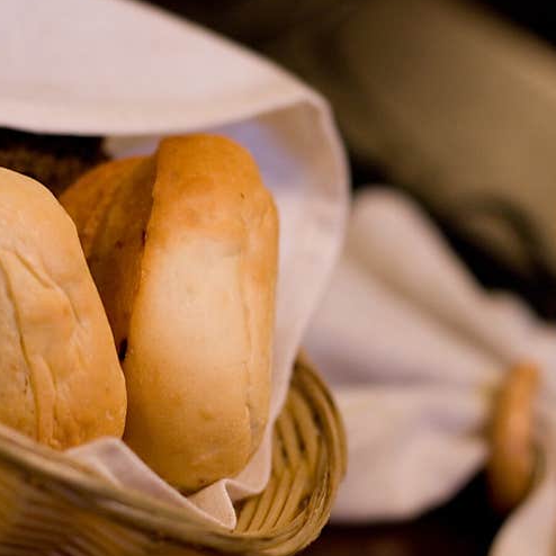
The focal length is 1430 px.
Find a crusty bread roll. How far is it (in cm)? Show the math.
Location: (185, 297)
Edge pixels: (168, 139), (208, 483)
Apparent size = sqrt((208 - 168)**2 + (483 - 139)**2) = 346 px
Actual size ~ 7.8 cm
Distance from the camera = focal length * actual size / apparent size = 1430 * 7.8 / 346 = 32.2 cm
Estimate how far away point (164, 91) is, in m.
0.412
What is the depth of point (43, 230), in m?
0.291
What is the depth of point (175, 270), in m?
0.314
